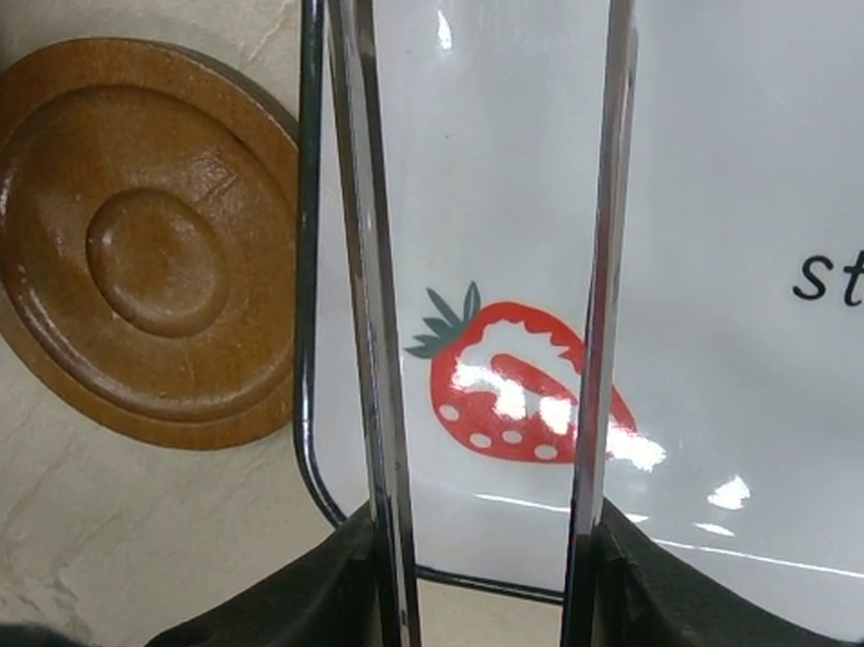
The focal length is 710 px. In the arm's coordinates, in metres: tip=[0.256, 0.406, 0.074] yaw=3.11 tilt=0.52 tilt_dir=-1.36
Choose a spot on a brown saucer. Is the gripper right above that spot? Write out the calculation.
Brown saucer: at (129, 169)
Going straight down, the gripper lands at: (516, 410)
Error right in the picture ≈ -0.099 m
Error up in the picture ≈ 0.065 m
Picture right, in the arm's axes = (cos(yaw), sin(yaw)) = (cos(3.11), sin(3.11)) = (-1.000, 0.032)
Picture up, in the arm's axes = (-sin(yaw), cos(yaw)) = (-0.032, -1.000)
Move = error right × picture right + error up × picture up = -0.099 × (-1.000, 0.032) + 0.065 × (-0.032, -1.000) = (0.097, -0.068) m
New position = tip + move = (0.256, 0.406) + (0.097, -0.068) = (0.353, 0.338) m
Length of the move = √(0.097² + (-0.068)²) = 0.118 m
Lined up (within 0.02 m)? 0.118 ≥ 0.02, so no
